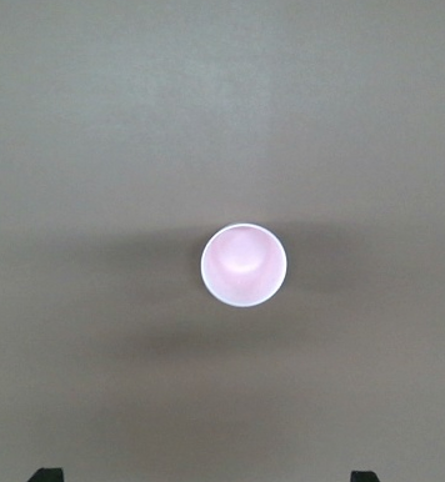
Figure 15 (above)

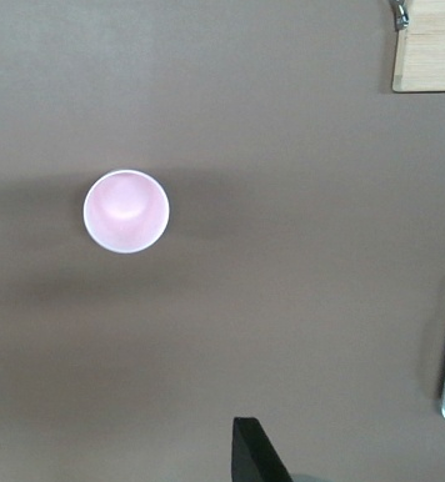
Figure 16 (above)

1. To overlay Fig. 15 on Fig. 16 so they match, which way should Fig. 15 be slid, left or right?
Left.
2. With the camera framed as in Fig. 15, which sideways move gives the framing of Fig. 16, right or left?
Right.
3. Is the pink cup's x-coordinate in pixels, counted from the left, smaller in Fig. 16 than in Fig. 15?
Yes.
